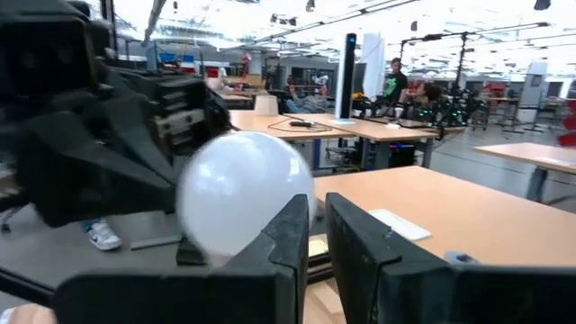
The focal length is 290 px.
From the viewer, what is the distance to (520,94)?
4479 mm

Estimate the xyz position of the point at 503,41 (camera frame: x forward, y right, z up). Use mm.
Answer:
(4409, 3299, 1779)

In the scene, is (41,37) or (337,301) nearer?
(41,37)

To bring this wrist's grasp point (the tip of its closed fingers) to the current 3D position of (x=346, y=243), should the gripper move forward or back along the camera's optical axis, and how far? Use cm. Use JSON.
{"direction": "back", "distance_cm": 2.8}

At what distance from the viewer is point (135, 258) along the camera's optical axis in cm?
183.2

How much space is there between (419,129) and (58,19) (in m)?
3.06

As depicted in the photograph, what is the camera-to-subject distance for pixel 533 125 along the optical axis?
14.390 ft

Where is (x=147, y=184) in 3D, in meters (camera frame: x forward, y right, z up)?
(0.123, -0.059, -0.011)

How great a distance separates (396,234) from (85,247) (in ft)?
7.79

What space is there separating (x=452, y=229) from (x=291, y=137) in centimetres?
125.1

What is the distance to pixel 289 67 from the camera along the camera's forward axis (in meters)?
4.91

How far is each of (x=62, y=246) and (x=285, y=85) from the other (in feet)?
12.57

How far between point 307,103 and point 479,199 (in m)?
2.92

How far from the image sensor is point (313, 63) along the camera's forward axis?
5.01 meters

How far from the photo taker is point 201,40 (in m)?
4.80

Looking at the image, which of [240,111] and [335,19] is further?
[335,19]

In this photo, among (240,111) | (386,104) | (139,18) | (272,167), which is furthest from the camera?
(139,18)

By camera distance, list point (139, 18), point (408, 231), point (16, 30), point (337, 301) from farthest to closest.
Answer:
point (139, 18), point (408, 231), point (337, 301), point (16, 30)

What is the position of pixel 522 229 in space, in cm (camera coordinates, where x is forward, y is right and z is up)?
(82.1, 66.8, -20.2)

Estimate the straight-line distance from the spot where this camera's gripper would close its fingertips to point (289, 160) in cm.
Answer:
2.2

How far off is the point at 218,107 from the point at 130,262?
6.287 feet

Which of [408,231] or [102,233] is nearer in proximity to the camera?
[408,231]

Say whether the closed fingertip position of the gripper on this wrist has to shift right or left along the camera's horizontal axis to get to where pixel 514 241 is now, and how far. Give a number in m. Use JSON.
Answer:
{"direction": "right", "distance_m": 0.584}

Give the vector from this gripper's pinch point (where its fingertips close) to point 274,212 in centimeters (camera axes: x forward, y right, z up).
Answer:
(0.1, -1.5, -0.2)

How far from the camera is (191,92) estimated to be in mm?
218

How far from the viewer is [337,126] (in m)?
2.60

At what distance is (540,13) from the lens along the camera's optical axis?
4.22m
